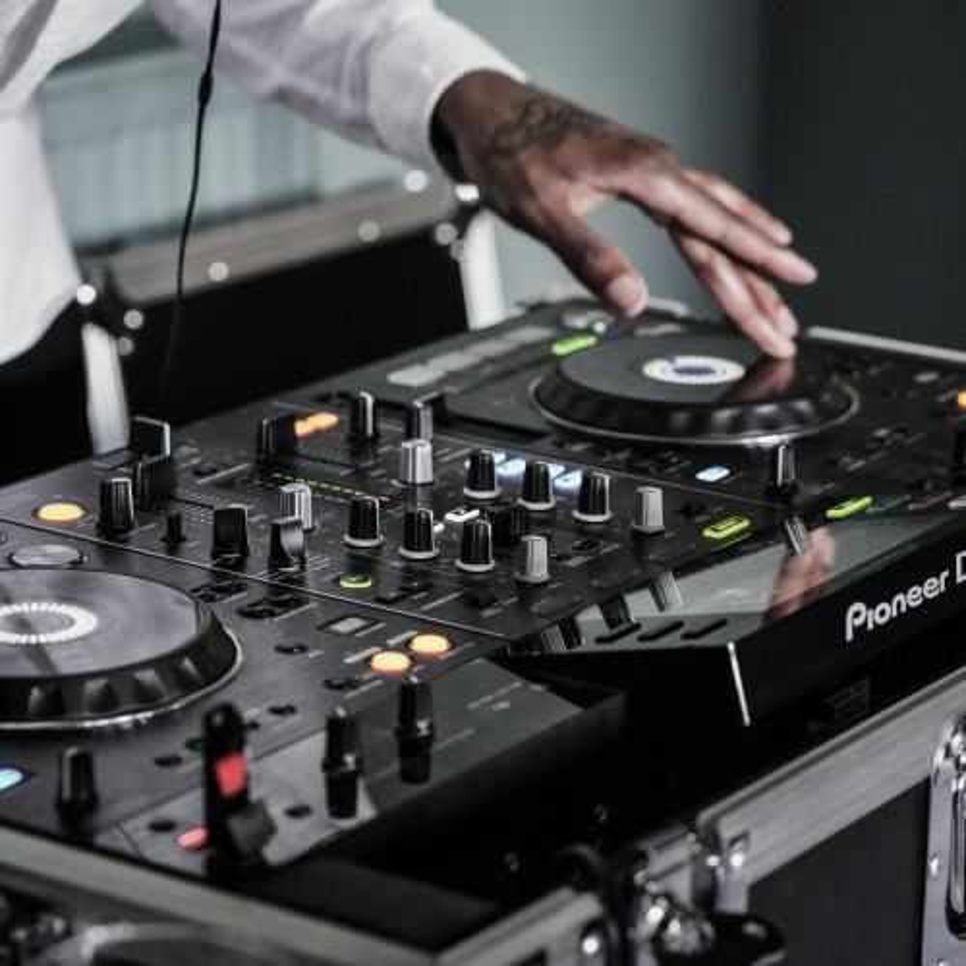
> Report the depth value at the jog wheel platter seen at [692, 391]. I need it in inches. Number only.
54.1
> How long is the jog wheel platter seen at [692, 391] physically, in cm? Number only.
15.5
